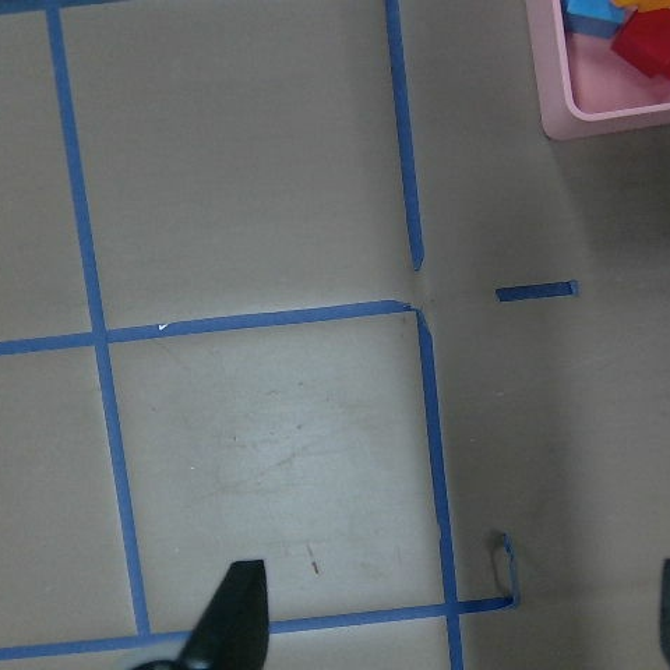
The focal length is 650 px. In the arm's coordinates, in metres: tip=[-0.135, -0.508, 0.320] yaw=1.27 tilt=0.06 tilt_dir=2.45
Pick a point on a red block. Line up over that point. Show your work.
Red block: pixel (656, 46)
Where the gripper would land: (428, 390)
Gap right in the image ~ 0.160 m
Gap up in the image ~ 0.236 m
Image right, in the arm's axes = (cos(yaw), sin(yaw)) = (cos(1.27), sin(1.27)) = (0.296, 0.955)
Image up, in the arm's axes = (-sin(yaw), cos(yaw)) = (-0.955, 0.296)
Move = gap right * image right + gap up * image up = 0.160 * (0.296, 0.955) + 0.236 * (-0.955, 0.296) = (-0.178, 0.223) m
New position = tip + move = (-0.135, -0.508) + (-0.178, 0.223) = (-0.313, -0.285) m
Distance to move = sqrt((-0.178)**2 + 0.223**2) = 0.285 m
Lined up before moving (within 0.02 m)? 0.285 >= 0.02, so no
